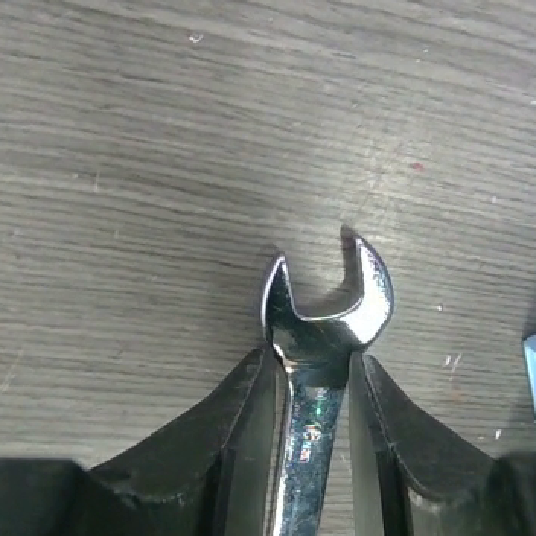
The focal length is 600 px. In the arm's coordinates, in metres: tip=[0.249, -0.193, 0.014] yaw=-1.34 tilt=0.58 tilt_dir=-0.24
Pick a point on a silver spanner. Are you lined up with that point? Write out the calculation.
Silver spanner: at (312, 346)
Where the gripper would land: (304, 358)
Error right in the picture ≈ 0.002 m
Error up in the picture ≈ 0.003 m
Picture right, in the arm's axes = (cos(yaw), sin(yaw)) = (cos(-1.34), sin(-1.34)) = (0.229, -0.973)
Picture up, in the arm's axes = (-sin(yaw), cos(yaw)) = (0.973, 0.229)
Move = error right × picture right + error up × picture up = 0.002 × (0.229, -0.973) + 0.003 × (0.973, 0.229) = (0.003, -0.001) m
Target = tip + move = (0.249, -0.193) + (0.003, -0.001) = (0.252, -0.194) m
Distance to move = √(0.003² + (-0.001)²) = 0.003 m
Lined up (within 0.02 m)? 0.003 < 0.02, so yes
